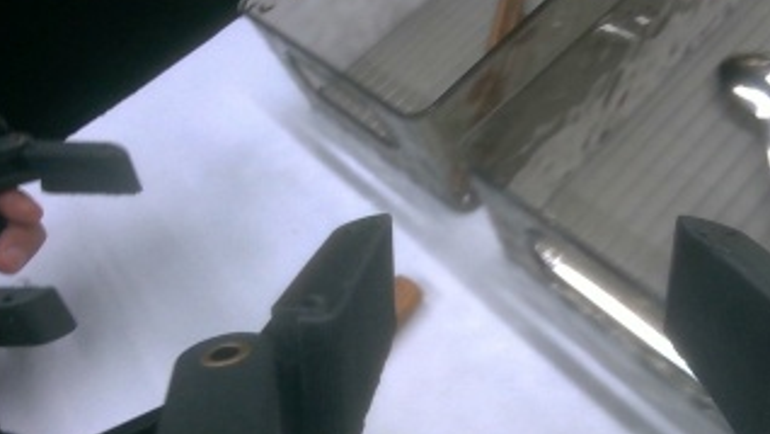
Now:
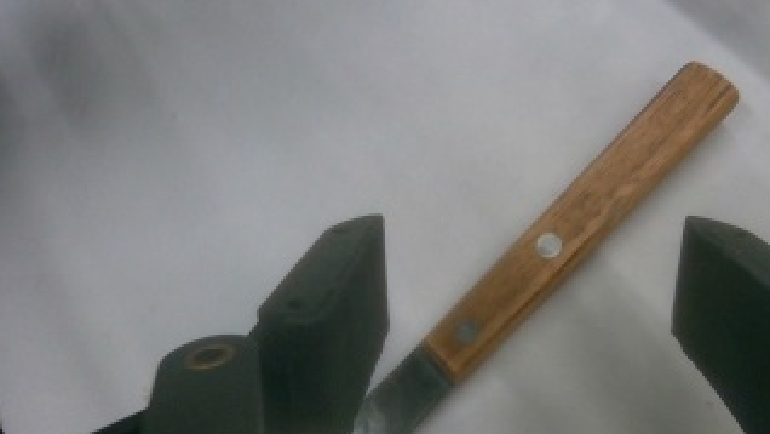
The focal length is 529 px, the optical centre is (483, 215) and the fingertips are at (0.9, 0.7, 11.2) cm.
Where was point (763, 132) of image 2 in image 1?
[448, 305]
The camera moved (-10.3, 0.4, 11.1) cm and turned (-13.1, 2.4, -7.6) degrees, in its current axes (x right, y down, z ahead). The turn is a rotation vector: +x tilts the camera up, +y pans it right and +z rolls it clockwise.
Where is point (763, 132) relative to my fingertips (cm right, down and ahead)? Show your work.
Same point in image 1: (448, 305)
Lens distortion: small
Without the rotation = (448, 305) rotated by (13.1, -2.4, 7.6) degrees = (423, 177)
Disparity in x = 423 - 763 = -340 px
Pixels from centre = 423 - 483 = -60 px
Depth = (focal length * move right - pixels from centre * move ahead) / disparity = (529 * (-10.3) - (-60) * 11.1) / (-340) = (-5448.7 - (-666)) / (-340) = -4782.7 / (-340) = 14.1 cm
Right of the camera = (x - centre x) * depth / focal length = (763 - 483) * 14.1 / 529 = 7.5 cm
Down from the camera = (y - centre y) * depth / focal length = (132 - 215) * 14.1 / 529 = -2.2 cm
Offset = (right, down, depth) - fingertips = (7.5, -2.2, 14.1) - (0.9, 0.7, 11.2) = (6.6, -2.9, 2.9) cm
If I closed now, would that point be between the fingertips? no
